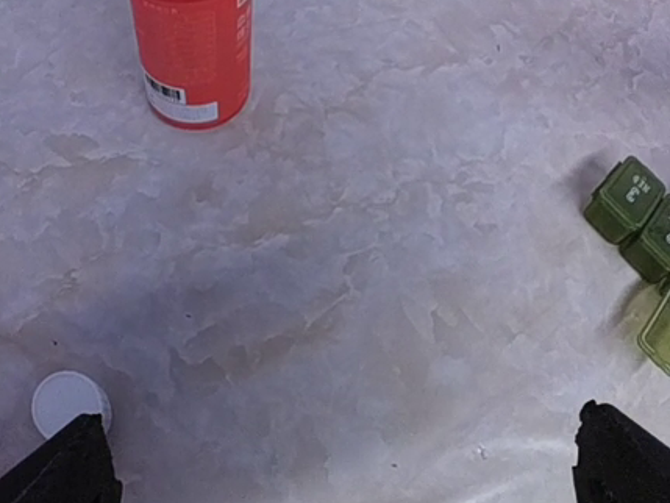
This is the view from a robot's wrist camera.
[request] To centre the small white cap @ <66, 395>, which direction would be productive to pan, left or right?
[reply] left
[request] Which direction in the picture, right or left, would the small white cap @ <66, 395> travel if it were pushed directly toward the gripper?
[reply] right
